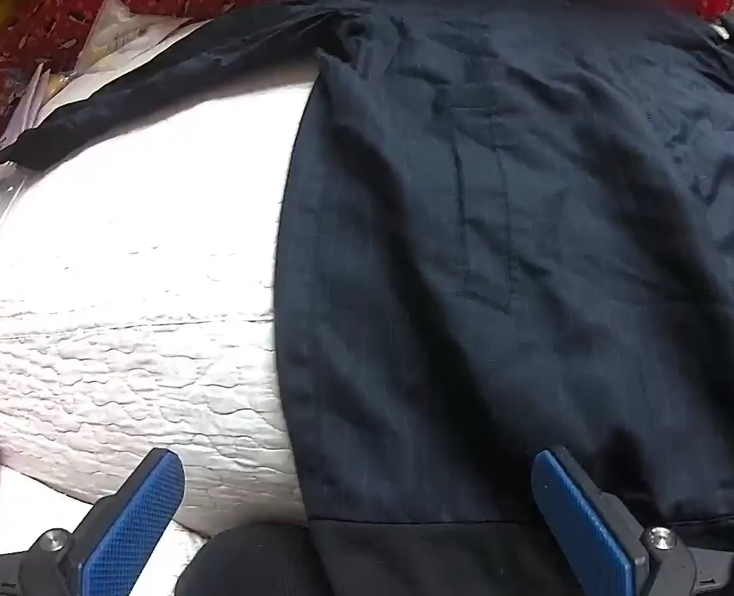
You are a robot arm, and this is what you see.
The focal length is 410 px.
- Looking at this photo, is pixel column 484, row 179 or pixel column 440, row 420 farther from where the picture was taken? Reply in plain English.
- For pixel column 484, row 179 versus pixel column 440, row 420, the deeper object is pixel column 484, row 179.
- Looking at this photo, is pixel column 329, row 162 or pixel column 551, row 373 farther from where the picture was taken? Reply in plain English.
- For pixel column 329, row 162 versus pixel column 551, row 373, the deeper object is pixel column 329, row 162.
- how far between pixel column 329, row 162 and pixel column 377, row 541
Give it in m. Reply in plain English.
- The vector from pixel column 329, row 162 to pixel column 377, row 541 has a length of 0.204 m.
